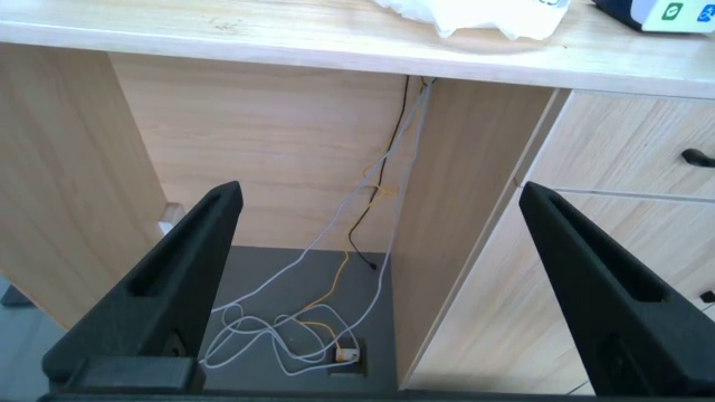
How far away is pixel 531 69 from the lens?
33.3 centimetres

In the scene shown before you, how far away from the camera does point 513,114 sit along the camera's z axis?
0.486m

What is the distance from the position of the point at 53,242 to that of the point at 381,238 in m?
0.900

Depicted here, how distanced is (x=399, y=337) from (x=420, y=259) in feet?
1.097

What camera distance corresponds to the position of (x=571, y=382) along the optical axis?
3.008 ft

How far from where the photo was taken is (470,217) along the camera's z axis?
0.605 metres

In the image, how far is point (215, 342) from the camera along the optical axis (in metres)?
1.161

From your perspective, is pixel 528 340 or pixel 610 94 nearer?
pixel 610 94

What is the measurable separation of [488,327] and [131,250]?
0.911m

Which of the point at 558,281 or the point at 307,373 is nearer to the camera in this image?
the point at 558,281

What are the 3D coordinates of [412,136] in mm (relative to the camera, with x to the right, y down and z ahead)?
(149, -190, 995)

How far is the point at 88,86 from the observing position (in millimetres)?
823

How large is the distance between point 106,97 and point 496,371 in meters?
1.123

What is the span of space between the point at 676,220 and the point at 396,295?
868mm

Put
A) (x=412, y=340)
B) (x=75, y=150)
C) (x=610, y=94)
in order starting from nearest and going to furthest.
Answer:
(x=610, y=94)
(x=75, y=150)
(x=412, y=340)

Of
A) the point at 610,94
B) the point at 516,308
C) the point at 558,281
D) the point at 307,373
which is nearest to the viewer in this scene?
the point at 558,281

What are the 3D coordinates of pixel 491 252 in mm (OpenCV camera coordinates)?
(201, 67, 560)

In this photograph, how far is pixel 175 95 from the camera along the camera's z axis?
3.100ft

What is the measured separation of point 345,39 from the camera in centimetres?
34.8

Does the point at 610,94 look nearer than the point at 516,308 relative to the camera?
Yes

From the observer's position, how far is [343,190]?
1.162 metres

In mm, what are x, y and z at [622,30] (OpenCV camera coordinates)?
(289, -193, 405)

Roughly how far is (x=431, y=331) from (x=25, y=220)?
0.804 meters
